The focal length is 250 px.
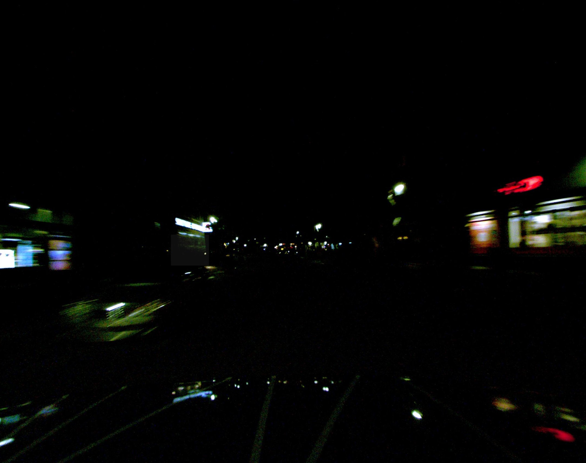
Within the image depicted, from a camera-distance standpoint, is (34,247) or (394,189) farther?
(394,189)

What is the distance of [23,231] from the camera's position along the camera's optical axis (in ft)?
22.1

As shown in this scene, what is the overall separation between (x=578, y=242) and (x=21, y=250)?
20.8 metres

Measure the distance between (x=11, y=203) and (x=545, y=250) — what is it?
20344mm

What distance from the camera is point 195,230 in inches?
874

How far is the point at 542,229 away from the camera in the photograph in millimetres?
12982

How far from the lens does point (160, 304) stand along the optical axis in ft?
13.5

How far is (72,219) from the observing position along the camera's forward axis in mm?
8556

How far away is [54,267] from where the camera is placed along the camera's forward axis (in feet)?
25.5

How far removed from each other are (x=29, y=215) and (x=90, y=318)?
7982mm

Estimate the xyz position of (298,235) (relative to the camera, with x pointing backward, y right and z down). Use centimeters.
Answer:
(-4346, 80, 93)

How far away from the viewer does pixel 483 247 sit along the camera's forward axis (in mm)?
15594

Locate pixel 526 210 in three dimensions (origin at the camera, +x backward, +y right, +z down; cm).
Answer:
(-757, 648, -55)

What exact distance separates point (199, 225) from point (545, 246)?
78.2 ft

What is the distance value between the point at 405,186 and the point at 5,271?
24175 mm

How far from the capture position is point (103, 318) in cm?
362

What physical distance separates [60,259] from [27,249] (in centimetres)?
139

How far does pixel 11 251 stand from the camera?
7.54 m

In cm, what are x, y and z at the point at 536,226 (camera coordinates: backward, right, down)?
(-1332, 1192, -16)
